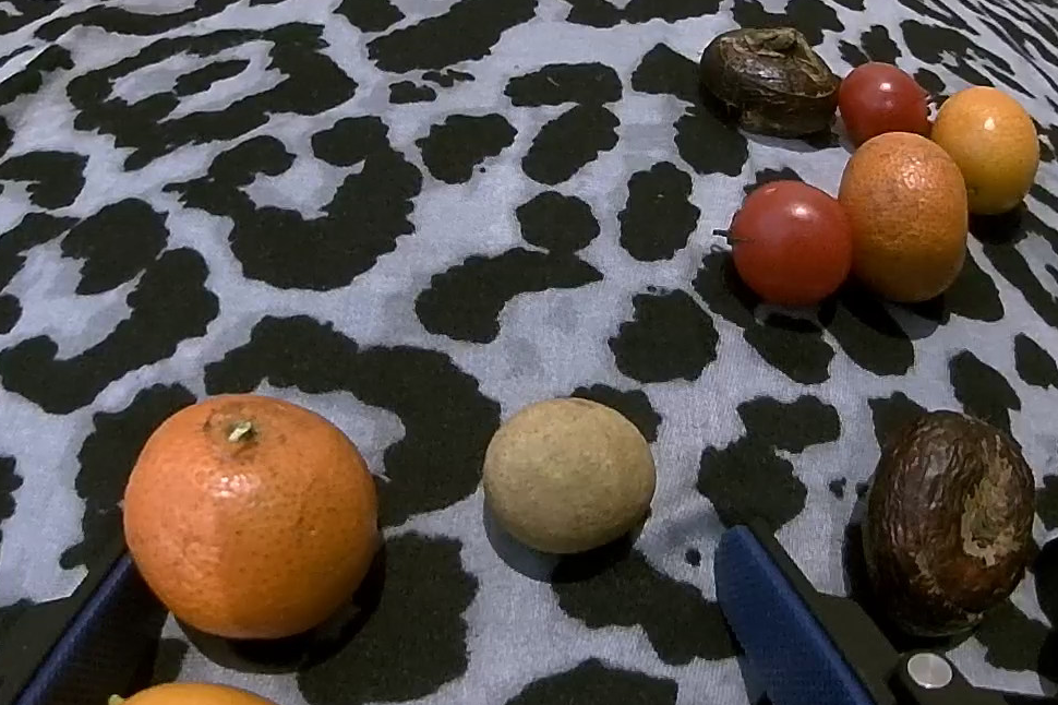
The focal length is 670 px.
### Hooking the dark wrinkled fruit near x=948, y=542 and towing it rightward across the picture would take it which way, away from the centre or toward the centre?
(a) away from the centre
(b) toward the centre
(a) away from the centre

### To crop away whatever lies beyond the dark wrinkled fruit near x=948, y=542, on the side opposite the beige ball-like fruit near x=566, y=468, which edge of the image would you trim, right or left?
(a) left
(b) right
(b) right

